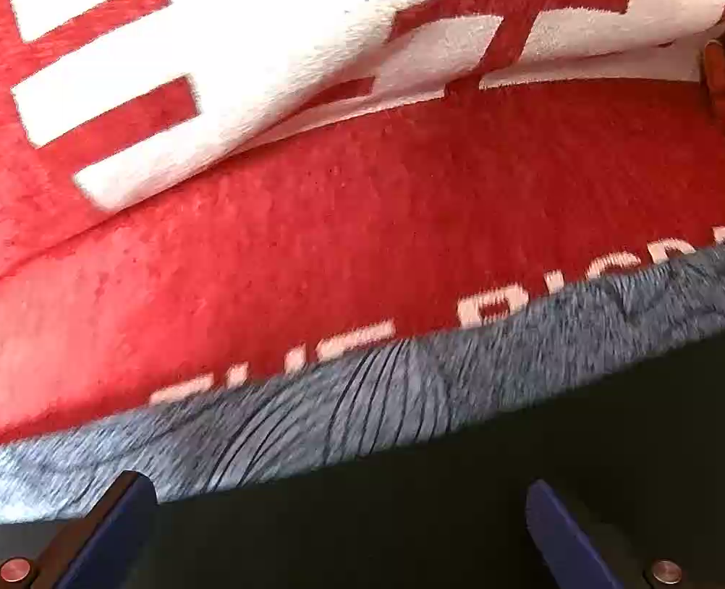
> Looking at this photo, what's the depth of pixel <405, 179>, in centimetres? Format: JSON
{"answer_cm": 19.1}
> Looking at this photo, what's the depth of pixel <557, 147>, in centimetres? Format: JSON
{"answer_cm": 19.6}
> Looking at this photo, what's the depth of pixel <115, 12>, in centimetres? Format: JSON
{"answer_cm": 10.5}
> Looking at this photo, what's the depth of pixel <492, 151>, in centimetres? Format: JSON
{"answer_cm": 19.5}
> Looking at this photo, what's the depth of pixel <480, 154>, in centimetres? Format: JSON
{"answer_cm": 19.5}
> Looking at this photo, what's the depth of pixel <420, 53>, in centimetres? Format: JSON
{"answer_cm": 16.6}
